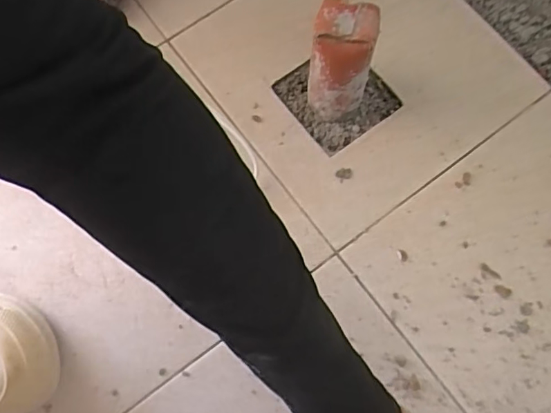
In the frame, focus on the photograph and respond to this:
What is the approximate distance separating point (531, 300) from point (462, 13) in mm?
315

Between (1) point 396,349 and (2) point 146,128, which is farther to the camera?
(1) point 396,349

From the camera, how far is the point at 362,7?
424 millimetres

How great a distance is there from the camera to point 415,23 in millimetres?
554

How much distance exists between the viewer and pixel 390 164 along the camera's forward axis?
524 millimetres

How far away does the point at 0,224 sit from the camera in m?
0.502

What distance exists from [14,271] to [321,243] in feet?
0.978

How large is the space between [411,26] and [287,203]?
0.236 m

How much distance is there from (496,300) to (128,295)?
347 mm

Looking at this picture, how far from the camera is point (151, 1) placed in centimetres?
57.2

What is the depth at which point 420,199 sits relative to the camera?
1.695ft

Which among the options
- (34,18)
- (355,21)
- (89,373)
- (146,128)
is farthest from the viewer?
(89,373)

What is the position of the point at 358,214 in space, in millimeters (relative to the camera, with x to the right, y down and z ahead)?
(82, 8, 513)

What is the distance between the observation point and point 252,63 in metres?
0.563

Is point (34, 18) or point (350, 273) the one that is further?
point (350, 273)

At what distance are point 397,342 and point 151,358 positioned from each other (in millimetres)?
227

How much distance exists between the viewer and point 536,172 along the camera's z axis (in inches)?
20.57

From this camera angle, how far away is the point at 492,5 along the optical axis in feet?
1.960

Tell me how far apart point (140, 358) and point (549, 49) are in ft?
1.787

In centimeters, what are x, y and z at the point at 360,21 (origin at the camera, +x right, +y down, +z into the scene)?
(7.0, -15.3, 42.3)

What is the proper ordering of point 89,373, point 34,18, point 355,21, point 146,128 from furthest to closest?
point 89,373 > point 355,21 > point 146,128 > point 34,18

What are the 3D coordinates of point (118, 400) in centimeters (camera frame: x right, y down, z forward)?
(-14.1, 17.5, 46.3)

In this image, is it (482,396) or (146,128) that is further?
(482,396)
